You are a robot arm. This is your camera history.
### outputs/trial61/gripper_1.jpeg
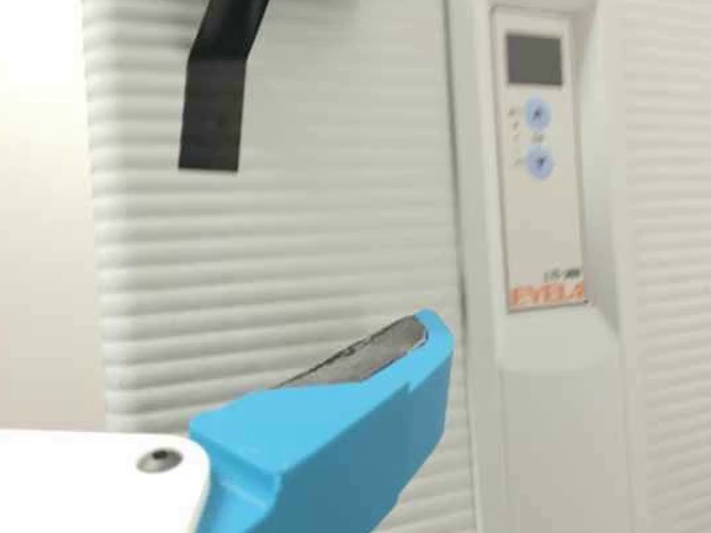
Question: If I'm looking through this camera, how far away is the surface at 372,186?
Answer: Roughly 15.4 centimetres

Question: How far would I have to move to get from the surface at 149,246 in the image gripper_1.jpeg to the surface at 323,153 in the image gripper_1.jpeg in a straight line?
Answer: Roughly 4.7 centimetres

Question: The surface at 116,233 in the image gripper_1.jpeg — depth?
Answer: Roughly 13.0 centimetres

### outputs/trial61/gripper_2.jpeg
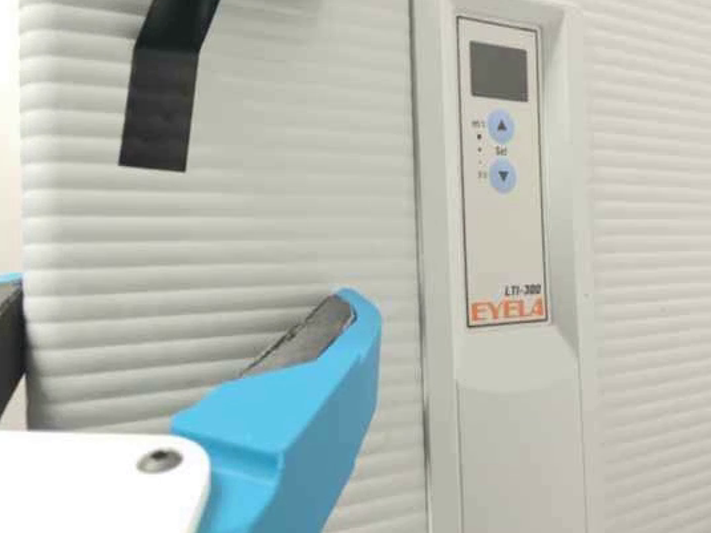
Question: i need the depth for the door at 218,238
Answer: Roughly 11.5 centimetres

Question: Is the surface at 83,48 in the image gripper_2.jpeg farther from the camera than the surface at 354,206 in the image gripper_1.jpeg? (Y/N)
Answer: N

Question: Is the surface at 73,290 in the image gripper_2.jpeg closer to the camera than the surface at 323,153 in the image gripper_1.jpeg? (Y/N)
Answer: Y

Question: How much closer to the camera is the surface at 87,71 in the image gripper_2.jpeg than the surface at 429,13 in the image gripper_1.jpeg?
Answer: 5.6 centimetres

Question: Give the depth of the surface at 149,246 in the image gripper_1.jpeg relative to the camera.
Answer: Roughly 13.2 centimetres

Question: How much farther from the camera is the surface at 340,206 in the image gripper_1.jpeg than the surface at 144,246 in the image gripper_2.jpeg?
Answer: 4.1 centimetres

